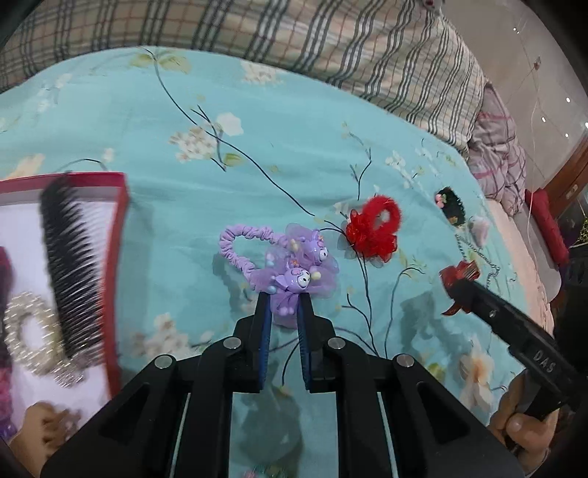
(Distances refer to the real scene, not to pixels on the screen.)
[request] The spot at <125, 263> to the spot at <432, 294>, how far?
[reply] 28.0 centimetres
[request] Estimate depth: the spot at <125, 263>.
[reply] 13.1 centimetres
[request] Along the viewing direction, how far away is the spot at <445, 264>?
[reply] 22.4 centimetres
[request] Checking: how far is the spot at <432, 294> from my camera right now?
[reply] 19.7 centimetres
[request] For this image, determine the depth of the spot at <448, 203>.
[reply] 26.8 centimetres
